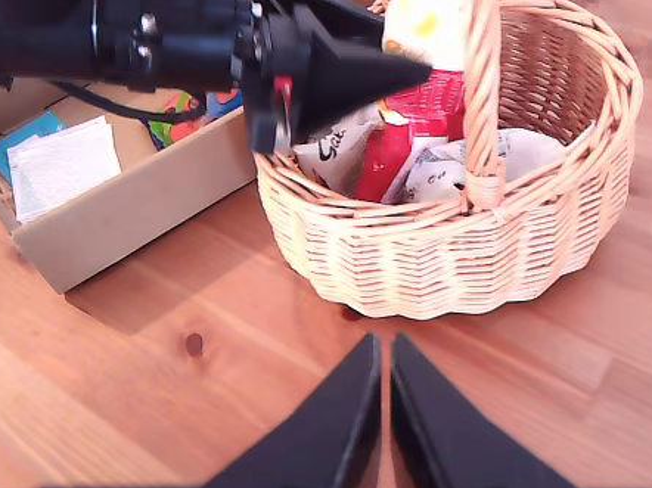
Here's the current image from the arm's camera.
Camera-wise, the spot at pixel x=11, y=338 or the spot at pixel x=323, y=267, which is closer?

The spot at pixel x=323, y=267.

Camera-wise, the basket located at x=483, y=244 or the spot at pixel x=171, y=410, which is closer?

The basket located at x=483, y=244.

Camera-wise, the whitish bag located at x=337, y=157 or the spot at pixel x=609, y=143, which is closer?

The spot at pixel x=609, y=143.

